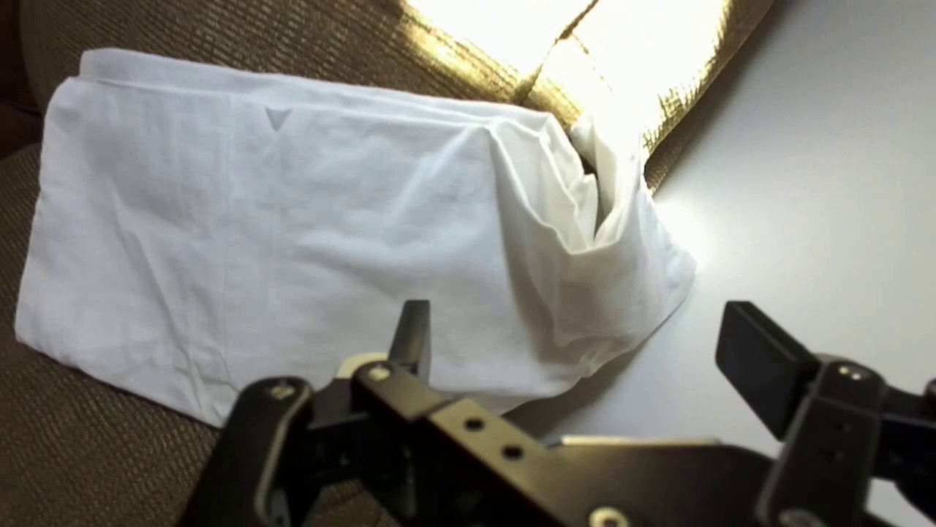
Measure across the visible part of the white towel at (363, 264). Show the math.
Real size: about 40.2 cm
Edges: (33, 220), (677, 307)
Size in the image = sqrt((677 - 33)^2 + (307 - 220)^2) = 650 px
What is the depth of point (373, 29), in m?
0.24
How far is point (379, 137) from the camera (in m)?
0.24
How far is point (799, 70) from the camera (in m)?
0.37
